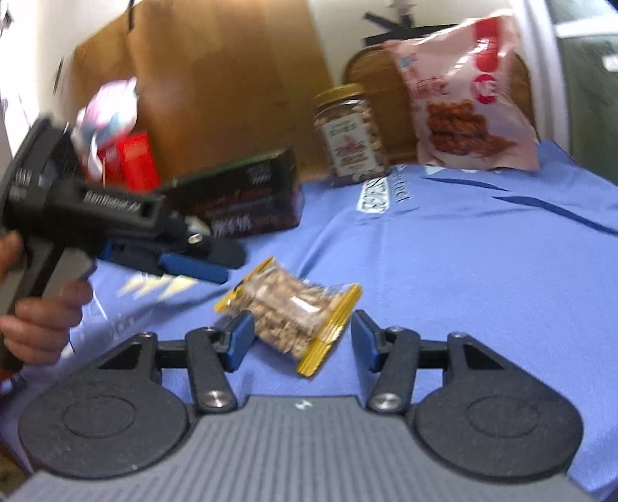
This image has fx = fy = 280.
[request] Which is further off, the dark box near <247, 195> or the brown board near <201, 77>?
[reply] the brown board
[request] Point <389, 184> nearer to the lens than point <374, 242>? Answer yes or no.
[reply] no
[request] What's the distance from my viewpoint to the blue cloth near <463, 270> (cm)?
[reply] 18.4 centimetres
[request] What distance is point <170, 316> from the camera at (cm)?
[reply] 22.6 centimetres
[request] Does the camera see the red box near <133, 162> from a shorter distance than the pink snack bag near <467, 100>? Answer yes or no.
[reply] no
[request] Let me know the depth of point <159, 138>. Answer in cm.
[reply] 57.2 centimetres
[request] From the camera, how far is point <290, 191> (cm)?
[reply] 31.7 centimetres
